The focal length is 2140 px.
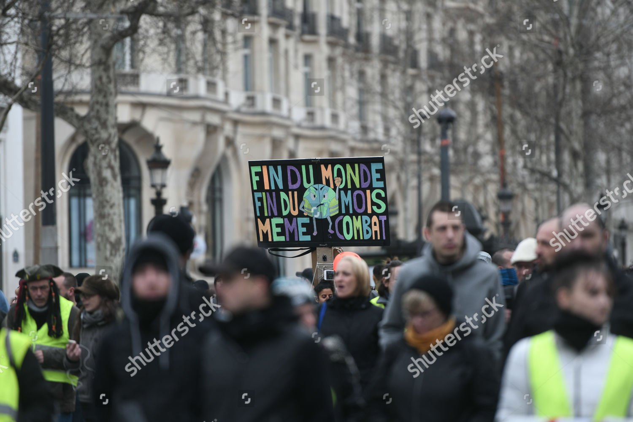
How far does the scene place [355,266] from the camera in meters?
13.4

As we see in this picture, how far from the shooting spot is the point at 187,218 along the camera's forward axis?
43310 mm

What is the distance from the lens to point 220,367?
28.2 ft

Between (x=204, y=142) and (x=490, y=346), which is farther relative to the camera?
(x=204, y=142)

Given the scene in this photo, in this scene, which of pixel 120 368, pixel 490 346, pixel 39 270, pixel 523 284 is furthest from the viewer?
pixel 39 270

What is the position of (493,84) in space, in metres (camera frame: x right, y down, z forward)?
(5.70, -4.09, 68.97)

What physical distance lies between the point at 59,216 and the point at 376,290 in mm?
43212

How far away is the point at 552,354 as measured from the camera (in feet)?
27.8

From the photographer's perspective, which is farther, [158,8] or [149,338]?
[158,8]

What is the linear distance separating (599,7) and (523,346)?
71.6 m

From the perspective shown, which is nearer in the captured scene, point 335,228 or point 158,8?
point 335,228

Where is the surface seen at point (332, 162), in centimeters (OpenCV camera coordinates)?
(15, -46, 2022)

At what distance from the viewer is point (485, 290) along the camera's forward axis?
36.6 ft

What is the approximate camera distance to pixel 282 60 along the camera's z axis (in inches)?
3017

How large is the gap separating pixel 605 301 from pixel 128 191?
57.7 metres

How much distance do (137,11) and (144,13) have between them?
429 millimetres

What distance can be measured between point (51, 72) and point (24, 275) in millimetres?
13130

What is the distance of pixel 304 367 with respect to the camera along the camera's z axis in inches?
336

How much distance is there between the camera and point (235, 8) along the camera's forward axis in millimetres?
39816

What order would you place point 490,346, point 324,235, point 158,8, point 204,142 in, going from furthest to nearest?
point 204,142 > point 158,8 > point 324,235 > point 490,346

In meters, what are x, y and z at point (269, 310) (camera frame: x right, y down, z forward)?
(-0.19, 0.40, 8.58)

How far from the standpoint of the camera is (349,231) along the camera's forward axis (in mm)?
20089

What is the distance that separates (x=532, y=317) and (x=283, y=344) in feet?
7.15
